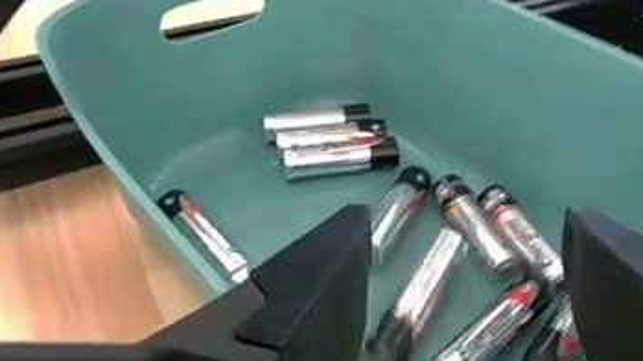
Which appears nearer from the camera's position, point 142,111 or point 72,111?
point 72,111

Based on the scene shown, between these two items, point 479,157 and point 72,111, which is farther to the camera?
point 479,157

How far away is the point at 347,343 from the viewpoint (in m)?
0.09

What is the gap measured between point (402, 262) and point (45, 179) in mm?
153

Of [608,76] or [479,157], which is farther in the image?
[479,157]

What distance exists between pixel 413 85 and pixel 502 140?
0.05 meters

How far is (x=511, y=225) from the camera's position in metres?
0.22

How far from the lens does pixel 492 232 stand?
8.61 inches

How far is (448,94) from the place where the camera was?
25.4cm

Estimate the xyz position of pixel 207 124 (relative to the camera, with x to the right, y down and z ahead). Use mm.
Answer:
(-47, -24, 262)

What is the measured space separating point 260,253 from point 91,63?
0.09 meters

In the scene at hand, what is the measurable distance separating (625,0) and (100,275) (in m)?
0.36

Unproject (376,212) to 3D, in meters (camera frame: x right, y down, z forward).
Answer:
(0.022, 0.012, 0.232)

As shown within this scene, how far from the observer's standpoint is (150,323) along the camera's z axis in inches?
8.42

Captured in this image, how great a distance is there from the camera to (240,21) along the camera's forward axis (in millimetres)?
262

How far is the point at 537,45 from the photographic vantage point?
0.21 m

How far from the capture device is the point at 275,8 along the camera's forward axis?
25.9 centimetres

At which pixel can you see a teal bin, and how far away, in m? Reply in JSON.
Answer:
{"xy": [116, 91], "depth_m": 0.226}
